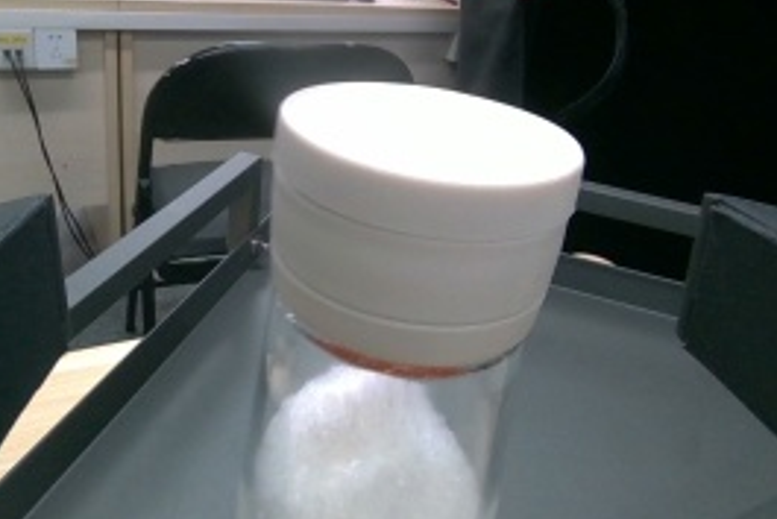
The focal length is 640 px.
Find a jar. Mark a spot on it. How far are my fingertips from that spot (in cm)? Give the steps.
Where the fingertips would meet: at (362, 216), depth ≈ 11.4 cm
Jar: at (426, 177), depth ≈ 10.1 cm
Ahead = object depth − fingertip depth = 10.1 − 11.4 = -1.3 cm
Right of the fingertips ≈ 0.9 cm
Down from the fingertips ≈ -0.7 cm
Total distance = √(ahead² + right² + down²) = √((-1.3)² + 0.9² + (-0.7)²) = 1.7 cm
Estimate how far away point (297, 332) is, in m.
0.124
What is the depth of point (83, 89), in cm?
139.7
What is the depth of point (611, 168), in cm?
148.0
